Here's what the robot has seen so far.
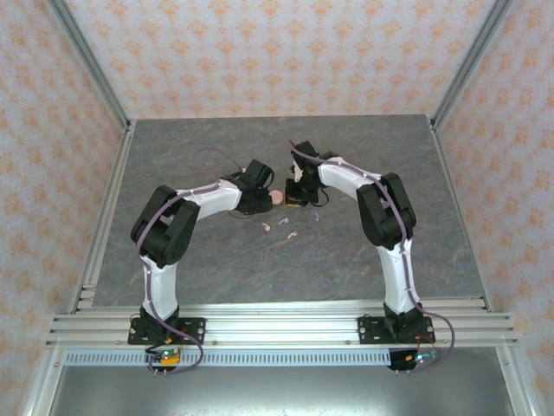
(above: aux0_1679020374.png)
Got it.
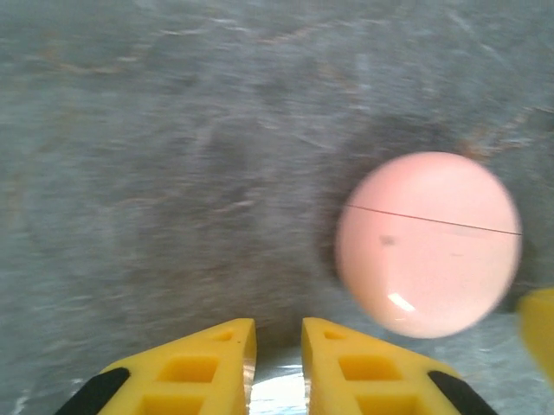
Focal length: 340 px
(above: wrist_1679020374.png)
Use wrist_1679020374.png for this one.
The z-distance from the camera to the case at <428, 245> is 8 cm.
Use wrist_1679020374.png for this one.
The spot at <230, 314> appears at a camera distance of 9 cm.
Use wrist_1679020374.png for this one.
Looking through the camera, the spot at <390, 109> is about 10 cm away.
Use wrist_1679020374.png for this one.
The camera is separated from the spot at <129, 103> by 8 cm.
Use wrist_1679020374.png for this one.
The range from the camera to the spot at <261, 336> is 10 cm.
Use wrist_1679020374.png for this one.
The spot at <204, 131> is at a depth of 9 cm.
